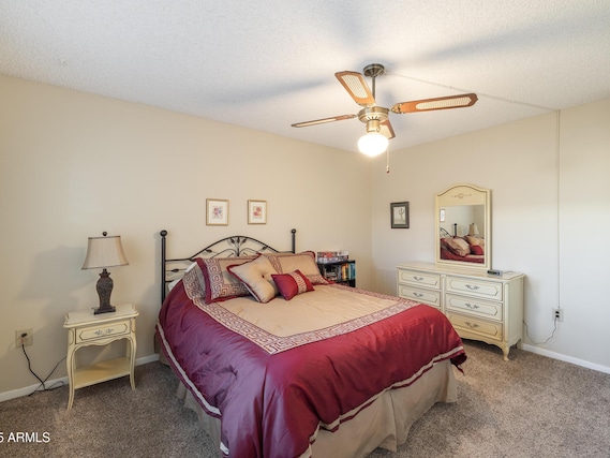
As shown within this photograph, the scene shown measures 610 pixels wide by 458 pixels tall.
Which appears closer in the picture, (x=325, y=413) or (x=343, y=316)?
(x=325, y=413)

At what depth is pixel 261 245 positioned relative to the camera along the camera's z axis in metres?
3.64

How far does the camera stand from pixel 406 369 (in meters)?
1.84

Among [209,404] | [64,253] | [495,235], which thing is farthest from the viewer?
[495,235]

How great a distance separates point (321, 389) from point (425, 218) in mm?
3217

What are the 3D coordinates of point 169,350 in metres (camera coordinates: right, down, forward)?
(-1.08, 0.97, 2.41)

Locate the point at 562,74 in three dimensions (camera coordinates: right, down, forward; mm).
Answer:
(1999, -1199, 2205)

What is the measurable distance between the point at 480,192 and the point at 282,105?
251 centimetres

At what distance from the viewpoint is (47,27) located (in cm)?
182

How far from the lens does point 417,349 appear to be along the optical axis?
1951mm

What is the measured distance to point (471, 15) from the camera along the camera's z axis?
161 centimetres

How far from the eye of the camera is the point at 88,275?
2.65 meters

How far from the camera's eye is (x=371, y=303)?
7.96ft

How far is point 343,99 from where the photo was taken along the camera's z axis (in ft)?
8.75

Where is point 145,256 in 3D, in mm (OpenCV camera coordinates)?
(-1535, 268, 2922)

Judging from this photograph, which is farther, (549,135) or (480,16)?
(549,135)

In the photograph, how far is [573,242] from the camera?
110 inches

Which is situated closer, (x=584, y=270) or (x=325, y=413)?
(x=325, y=413)

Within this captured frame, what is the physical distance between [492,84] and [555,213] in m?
1.56

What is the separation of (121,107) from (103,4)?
1343mm

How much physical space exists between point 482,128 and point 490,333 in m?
2.32

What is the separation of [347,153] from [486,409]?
139 inches

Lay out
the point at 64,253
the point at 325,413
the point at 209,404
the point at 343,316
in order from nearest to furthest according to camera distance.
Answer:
the point at 325,413
the point at 209,404
the point at 343,316
the point at 64,253
